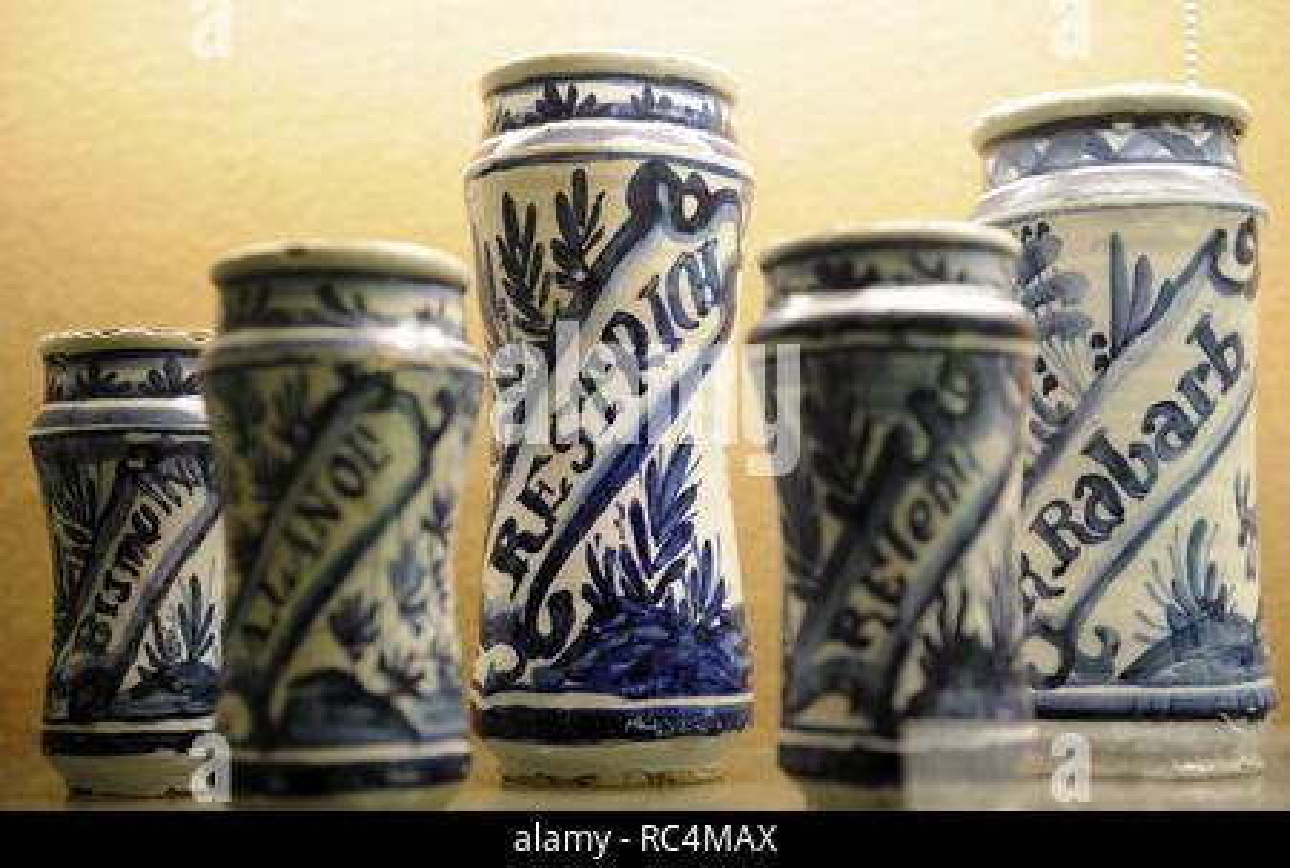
- Give me a length estimate for the tall ceramic jar at (x=612, y=416). In centimetres, please. Digits only.
= 28
- Work out how far the tall ceramic jar at (x=612, y=416) is from the camera's viewpoint. In centimetres, please. Digits only.
= 130
